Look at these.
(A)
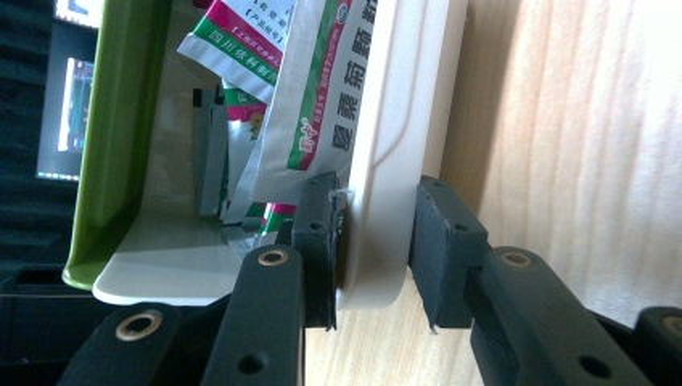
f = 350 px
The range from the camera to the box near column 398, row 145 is 9.6 centimetres.
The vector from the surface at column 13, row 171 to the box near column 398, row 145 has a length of 206.5 centimetres.
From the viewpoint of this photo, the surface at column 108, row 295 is 8.4 centimetres away.
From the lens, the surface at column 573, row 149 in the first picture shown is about 10.2 centimetres away.
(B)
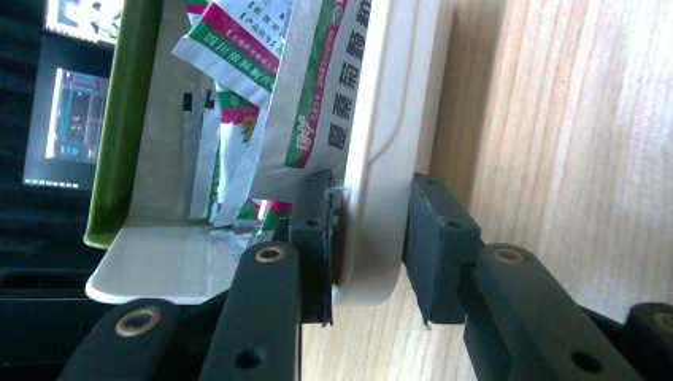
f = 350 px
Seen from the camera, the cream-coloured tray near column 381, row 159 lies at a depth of 9.6 centimetres.
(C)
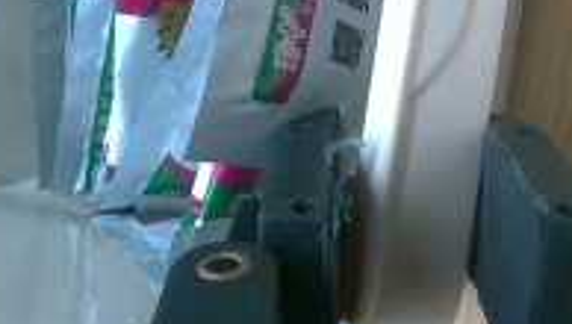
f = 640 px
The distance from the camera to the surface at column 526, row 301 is 7.7 centimetres.
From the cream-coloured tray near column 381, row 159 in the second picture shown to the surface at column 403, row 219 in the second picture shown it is 1.8 centimetres.
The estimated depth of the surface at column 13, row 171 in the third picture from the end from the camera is 154.2 centimetres.
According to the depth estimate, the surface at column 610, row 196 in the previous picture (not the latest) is 9.1 centimetres from the camera.
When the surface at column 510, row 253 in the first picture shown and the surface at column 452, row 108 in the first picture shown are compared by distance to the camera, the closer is the surface at column 510, row 253 in the first picture shown.
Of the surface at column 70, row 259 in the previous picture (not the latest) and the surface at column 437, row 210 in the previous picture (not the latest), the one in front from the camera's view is the surface at column 437, row 210 in the previous picture (not the latest).
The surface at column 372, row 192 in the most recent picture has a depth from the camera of 9.4 centimetres.
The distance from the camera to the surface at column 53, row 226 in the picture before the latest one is 165.4 centimetres.
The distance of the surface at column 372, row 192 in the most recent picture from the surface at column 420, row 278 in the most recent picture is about 1.5 centimetres.
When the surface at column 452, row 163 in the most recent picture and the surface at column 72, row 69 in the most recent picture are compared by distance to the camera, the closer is the surface at column 452, row 163 in the most recent picture.
